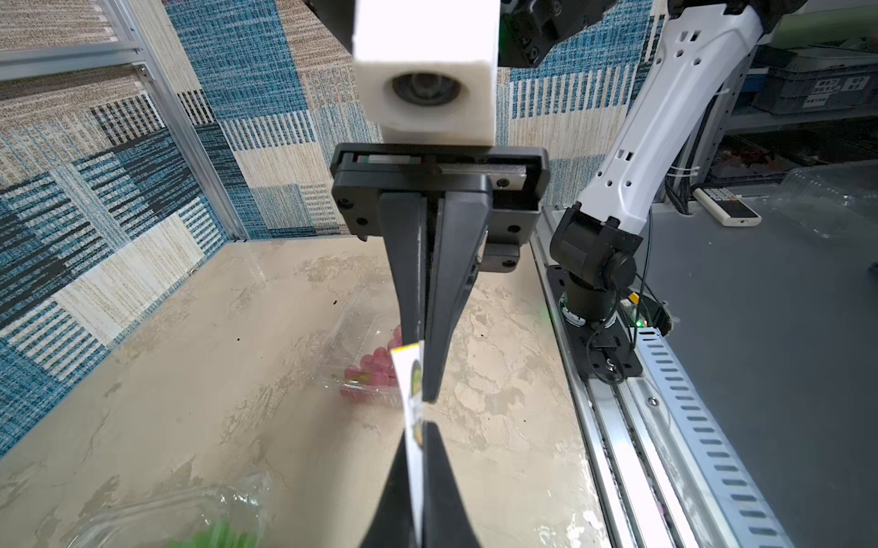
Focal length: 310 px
move needed by the fingertips to reach the white sticker strip near <407, 356>, gripper frame
Give it in centimetres. Round it. Spell it out. Answer: Left by zero centimetres, then up by three centimetres, then back by zero centimetres
